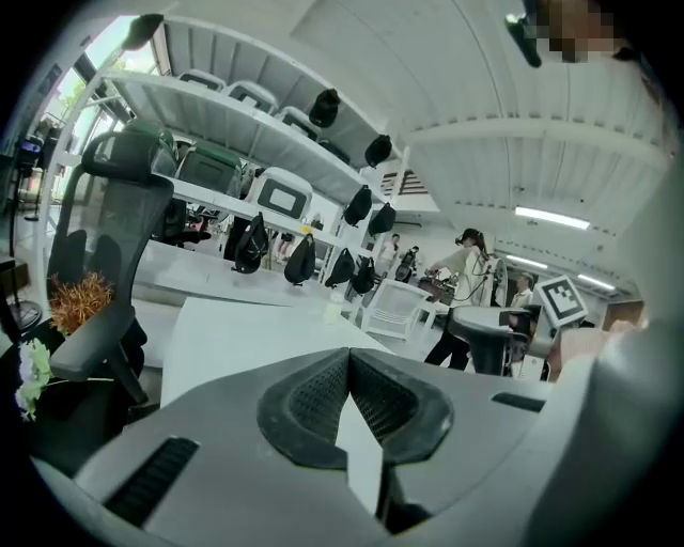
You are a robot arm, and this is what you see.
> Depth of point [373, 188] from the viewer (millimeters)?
around 1008 millimeters
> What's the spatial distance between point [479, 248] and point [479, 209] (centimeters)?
around 243.7 centimeters
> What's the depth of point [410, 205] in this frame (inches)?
around 153.7 inches
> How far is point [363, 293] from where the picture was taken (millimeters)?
around 1173 millimeters
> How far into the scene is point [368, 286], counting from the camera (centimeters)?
around 115.6 centimeters
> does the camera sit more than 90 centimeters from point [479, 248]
yep
